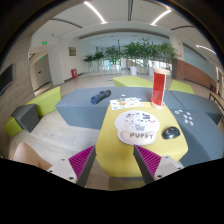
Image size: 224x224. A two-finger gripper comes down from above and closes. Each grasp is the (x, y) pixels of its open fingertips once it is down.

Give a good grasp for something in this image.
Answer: [[167, 127], [174, 140]]

